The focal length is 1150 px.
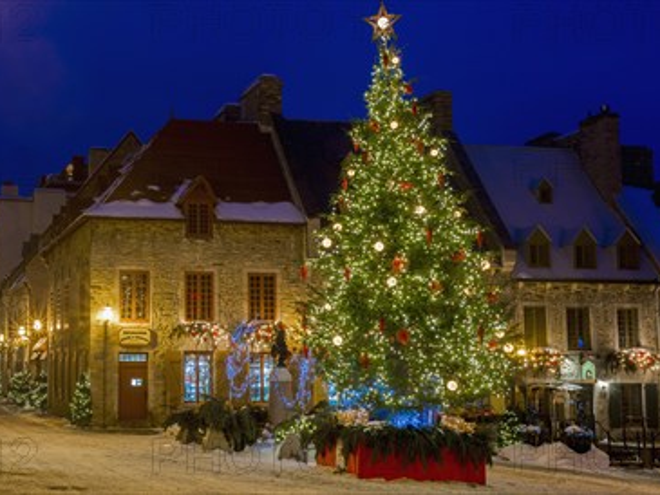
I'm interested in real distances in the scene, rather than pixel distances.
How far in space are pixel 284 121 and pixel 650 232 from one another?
41.9 feet

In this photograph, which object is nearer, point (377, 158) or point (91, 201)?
point (377, 158)

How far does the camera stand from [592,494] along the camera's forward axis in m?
17.4

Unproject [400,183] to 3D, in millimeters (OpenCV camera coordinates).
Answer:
(1229, -1119, 20110)

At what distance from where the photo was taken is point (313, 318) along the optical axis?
68.9ft

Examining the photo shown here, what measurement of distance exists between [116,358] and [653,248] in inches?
688

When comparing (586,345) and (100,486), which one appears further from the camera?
(586,345)

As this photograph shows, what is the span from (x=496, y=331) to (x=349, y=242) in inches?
121

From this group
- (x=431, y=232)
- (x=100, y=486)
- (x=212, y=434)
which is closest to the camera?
(x=100, y=486)

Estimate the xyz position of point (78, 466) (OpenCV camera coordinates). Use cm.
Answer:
(-444, 388, 2036)

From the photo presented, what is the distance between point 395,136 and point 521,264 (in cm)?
1639

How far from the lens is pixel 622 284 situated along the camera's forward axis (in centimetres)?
3644

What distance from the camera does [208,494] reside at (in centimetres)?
1614

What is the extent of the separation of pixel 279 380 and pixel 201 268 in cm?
995

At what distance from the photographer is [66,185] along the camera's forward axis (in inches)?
2593

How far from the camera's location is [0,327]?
222 feet

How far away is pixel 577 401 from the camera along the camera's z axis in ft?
116

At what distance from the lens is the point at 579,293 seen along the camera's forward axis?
3623cm

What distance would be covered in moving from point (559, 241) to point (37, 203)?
40.8m

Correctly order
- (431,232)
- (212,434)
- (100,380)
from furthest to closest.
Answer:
(100,380) > (212,434) > (431,232)

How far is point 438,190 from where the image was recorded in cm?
2045

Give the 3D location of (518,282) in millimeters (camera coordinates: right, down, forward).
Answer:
(5767, 1081, 35380)

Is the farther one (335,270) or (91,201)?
(91,201)
